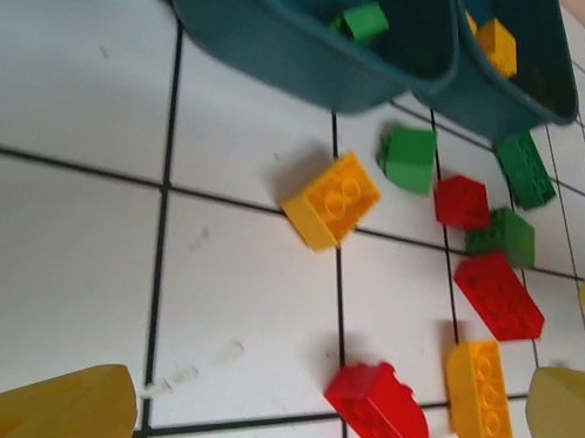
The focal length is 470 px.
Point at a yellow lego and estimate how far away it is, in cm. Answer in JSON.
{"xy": [328, 210], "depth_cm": 23.4}
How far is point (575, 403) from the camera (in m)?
0.078
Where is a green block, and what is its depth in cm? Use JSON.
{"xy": [518, 155], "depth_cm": 38.8}
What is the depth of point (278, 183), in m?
0.246
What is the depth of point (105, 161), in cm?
19.2
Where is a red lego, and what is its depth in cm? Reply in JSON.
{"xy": [375, 404], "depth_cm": 20.8}
